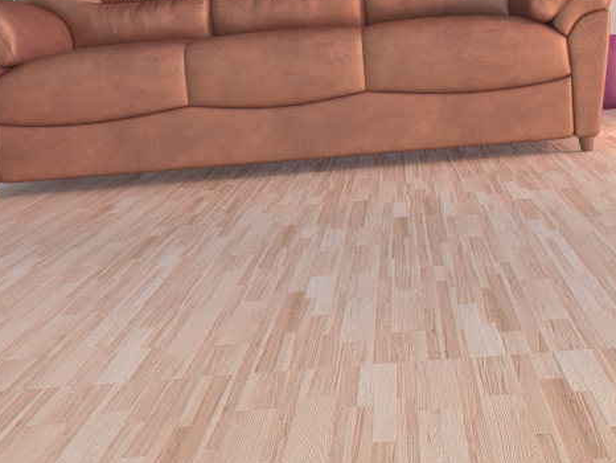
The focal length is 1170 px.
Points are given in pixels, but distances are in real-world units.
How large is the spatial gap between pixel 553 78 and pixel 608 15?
0.25m

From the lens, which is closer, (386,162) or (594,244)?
(594,244)

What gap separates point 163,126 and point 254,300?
5.74 feet

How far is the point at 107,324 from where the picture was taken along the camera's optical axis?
200cm

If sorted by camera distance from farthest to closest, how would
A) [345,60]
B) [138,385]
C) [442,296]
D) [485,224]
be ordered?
[345,60] > [485,224] > [442,296] > [138,385]

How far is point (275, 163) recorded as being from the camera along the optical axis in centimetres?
410

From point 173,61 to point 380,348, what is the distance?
2166mm

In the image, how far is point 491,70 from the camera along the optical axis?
3.59 metres

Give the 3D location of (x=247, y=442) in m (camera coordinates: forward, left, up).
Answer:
(1.37, 0.07, -0.25)

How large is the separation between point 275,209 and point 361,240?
0.57 metres

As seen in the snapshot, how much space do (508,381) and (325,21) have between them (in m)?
2.87

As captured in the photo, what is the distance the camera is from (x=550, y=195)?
291cm

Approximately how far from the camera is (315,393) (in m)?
1.53

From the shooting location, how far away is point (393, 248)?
2427mm

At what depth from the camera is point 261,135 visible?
3.70 m

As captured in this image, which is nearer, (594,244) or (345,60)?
(594,244)

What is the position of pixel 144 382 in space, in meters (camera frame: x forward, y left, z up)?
(1.65, 0.23, -0.21)

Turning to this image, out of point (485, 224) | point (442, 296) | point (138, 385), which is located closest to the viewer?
point (138, 385)

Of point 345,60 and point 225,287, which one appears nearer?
point 225,287

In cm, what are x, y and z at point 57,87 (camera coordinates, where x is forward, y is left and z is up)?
(370, 78, 45)

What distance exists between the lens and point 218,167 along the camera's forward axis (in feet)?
13.6

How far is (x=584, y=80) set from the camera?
142 inches

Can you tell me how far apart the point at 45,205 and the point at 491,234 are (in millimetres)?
1603
